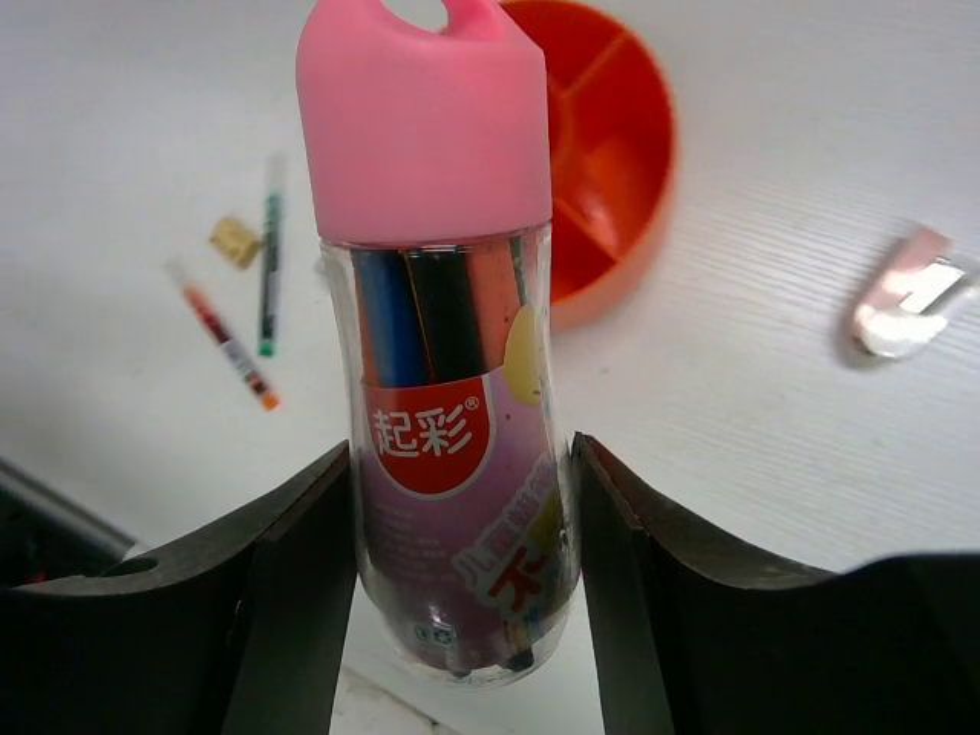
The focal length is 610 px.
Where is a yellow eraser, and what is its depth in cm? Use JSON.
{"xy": [233, 238], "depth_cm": 41.7}
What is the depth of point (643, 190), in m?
0.32
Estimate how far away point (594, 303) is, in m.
0.28
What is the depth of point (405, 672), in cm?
37.6
